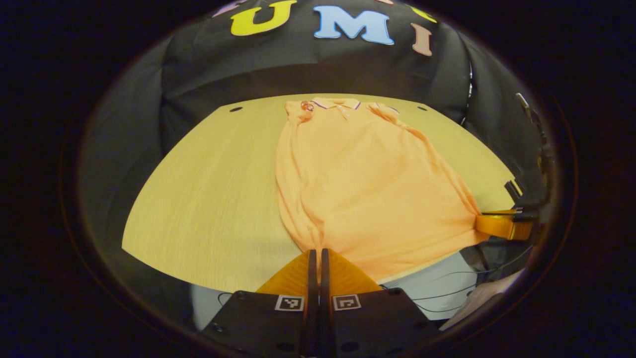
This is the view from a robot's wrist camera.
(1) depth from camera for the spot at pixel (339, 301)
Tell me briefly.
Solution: The distance between the lens and the spot at pixel (339, 301) is 61 mm.
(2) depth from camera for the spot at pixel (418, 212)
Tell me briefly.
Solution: The distance between the lens and the spot at pixel (418, 212) is 189 mm.
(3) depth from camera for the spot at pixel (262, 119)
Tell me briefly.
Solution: The distance between the lens and the spot at pixel (262, 119) is 436 mm.
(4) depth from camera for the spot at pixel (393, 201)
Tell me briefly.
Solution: The distance between the lens and the spot at pixel (393, 201) is 205 mm.
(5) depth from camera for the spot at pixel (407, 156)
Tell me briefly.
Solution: The distance between the lens and the spot at pixel (407, 156) is 273 mm.
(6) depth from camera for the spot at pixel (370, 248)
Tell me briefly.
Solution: The distance between the lens and the spot at pixel (370, 248) is 161 mm.
